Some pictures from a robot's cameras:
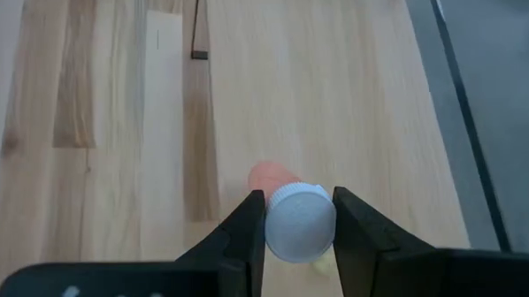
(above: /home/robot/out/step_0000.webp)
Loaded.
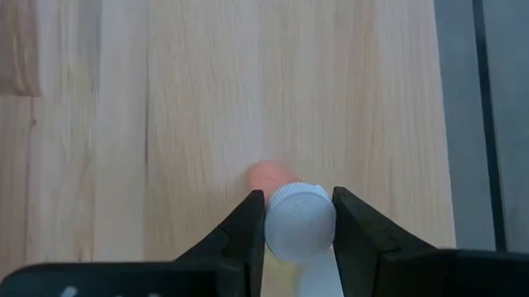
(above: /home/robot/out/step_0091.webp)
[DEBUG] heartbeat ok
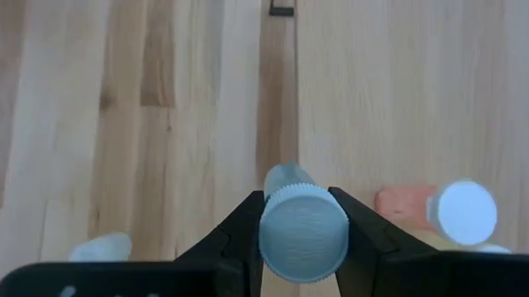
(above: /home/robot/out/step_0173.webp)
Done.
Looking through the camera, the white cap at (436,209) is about 119 mm away.
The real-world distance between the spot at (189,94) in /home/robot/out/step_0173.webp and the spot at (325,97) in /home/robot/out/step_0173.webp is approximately 190 mm.
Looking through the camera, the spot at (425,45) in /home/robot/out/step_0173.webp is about 196 mm away.
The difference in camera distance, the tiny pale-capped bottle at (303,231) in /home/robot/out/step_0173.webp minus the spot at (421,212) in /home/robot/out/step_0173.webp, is -53 mm.
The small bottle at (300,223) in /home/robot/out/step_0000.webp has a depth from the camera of 94 mm.
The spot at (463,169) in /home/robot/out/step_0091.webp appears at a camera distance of 1290 mm.
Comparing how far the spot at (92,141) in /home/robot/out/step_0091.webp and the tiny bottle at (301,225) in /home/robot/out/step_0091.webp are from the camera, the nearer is the tiny bottle at (301,225) in /home/robot/out/step_0091.webp.
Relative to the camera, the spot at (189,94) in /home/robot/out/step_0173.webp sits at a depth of 327 mm.
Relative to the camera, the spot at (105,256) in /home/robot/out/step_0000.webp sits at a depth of 281 mm.
